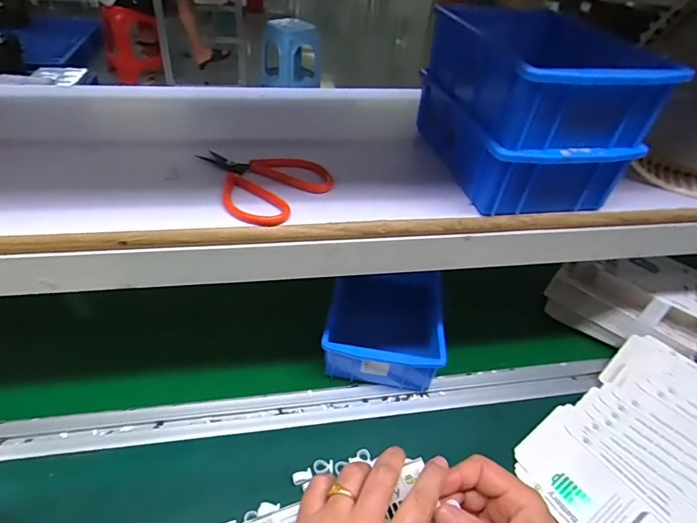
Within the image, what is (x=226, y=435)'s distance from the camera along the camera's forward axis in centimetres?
46.0

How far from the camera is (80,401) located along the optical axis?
0.669 meters

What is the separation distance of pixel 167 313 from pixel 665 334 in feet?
2.299

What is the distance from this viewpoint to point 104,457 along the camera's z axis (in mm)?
417

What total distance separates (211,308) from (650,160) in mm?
626

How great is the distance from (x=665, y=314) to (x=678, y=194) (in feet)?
0.554

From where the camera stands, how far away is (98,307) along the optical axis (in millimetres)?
699

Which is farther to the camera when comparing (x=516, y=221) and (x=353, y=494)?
(x=516, y=221)

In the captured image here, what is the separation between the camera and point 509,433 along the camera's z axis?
1.565 feet

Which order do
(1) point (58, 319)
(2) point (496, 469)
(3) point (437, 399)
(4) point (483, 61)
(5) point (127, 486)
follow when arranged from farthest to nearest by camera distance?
(1) point (58, 319) → (3) point (437, 399) → (5) point (127, 486) → (4) point (483, 61) → (2) point (496, 469)

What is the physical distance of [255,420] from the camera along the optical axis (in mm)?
474

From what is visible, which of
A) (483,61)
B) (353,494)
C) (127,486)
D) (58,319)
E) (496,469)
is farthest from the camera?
(58,319)

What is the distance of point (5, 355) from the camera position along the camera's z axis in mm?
640

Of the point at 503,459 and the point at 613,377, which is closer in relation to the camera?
the point at 503,459

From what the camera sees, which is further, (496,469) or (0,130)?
(0,130)

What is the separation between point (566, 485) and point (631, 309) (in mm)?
240

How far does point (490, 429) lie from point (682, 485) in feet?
0.582

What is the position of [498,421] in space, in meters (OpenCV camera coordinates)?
(0.161, 0.172, 0.485)

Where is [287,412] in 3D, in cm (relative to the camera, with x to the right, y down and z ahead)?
(-6.6, 16.4, 48.2)

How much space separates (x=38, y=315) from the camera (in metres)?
0.666

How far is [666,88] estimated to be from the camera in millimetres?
332

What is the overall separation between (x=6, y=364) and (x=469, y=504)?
66.6 centimetres

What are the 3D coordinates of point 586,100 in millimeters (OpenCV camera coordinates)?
(168, -114, 323)
